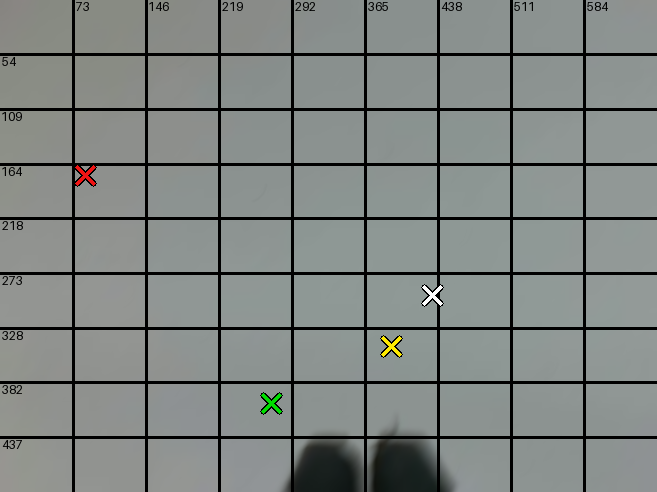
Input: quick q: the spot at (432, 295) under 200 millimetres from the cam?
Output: No
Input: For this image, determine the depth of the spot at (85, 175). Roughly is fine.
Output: About 405 millimetres
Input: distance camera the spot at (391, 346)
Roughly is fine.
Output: About 318 millimetres
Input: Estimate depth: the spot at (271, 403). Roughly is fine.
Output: About 305 millimetres
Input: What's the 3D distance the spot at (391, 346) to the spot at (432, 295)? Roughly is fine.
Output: About 27 millimetres
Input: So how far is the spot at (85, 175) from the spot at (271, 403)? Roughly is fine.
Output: About 149 millimetres
